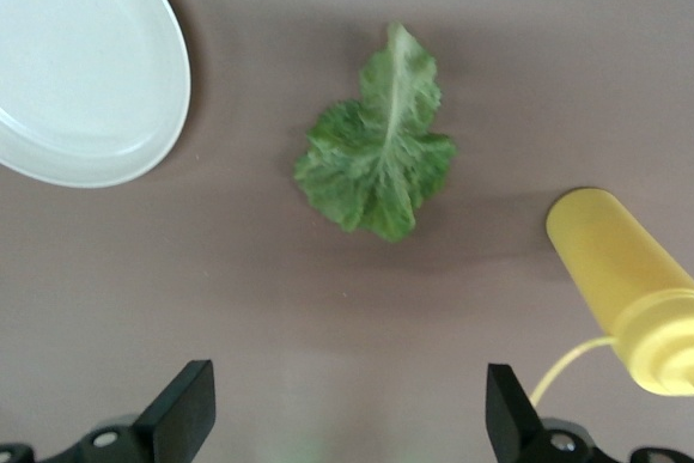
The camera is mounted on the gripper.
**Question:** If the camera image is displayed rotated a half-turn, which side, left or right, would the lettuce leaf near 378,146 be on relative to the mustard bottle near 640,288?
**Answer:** Right.

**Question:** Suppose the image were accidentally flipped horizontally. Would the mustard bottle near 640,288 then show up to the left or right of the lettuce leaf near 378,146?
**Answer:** Left.

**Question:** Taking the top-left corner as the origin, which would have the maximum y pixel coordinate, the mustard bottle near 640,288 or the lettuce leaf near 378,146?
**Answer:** The mustard bottle.

